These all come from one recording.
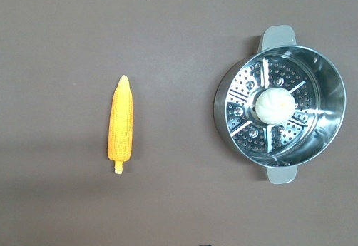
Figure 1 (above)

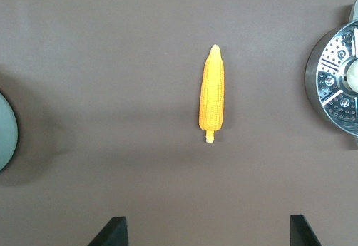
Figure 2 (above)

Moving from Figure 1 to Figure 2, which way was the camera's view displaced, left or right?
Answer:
left
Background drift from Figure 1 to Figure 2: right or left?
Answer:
right
